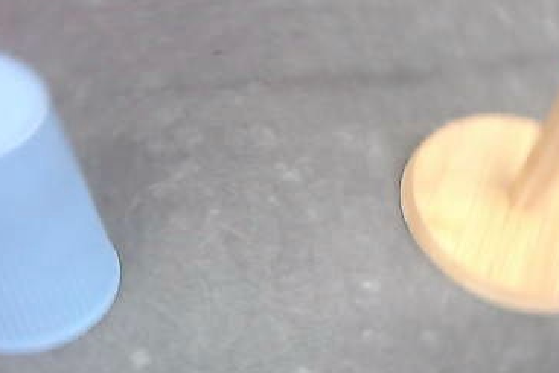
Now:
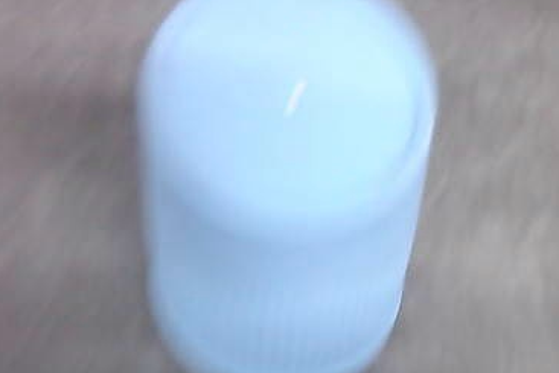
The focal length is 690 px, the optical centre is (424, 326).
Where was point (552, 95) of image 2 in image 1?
[204, 137]
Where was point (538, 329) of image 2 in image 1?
[227, 269]
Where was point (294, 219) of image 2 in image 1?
out of view
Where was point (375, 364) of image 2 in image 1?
[110, 315]
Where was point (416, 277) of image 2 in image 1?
[129, 258]
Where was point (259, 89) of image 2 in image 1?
out of view
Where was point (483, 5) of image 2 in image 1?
[142, 97]
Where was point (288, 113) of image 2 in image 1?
out of view
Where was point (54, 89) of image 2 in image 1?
out of view
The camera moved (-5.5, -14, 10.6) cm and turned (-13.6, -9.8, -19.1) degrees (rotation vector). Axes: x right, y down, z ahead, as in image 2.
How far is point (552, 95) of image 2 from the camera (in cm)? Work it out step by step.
Match in image 1: (204, 137)
Lens distortion: small
Without the rotation = (204, 137) rotated by (13.6, 9.8, 19.1) degrees = (417, -92)
Parallax in y = -92 - 95 = -187 px
Pixels from centre = -92 - 326 = -418 px
Depth = (focal length × move down - pixels from centre × move ahead) / parallax = (690 × (-14) - (-418) × 10.6) / (-187) = (-9660 - (-4430.8)) / (-187) = -5229.2 / (-187) = 28.0 cm
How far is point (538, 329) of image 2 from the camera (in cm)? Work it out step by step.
Match in image 1: (227, 269)
Lens distortion: small
Without the rotation = (227, 269) rotated by (13.6, 9.8, 19.1) degrees = (398, 60)
Parallax in y = 60 - 329 = -269 px
Pixels from centre = 60 - 326 = -266 px
Depth = (focal length × move down - pixels from centre × move ahead) / parallax = (690 × (-14) - (-266) × 10.6) / (-269) = (-9660 - (-2819.6)) / (-269) = -6840.4 / (-269) = 25.4 cm
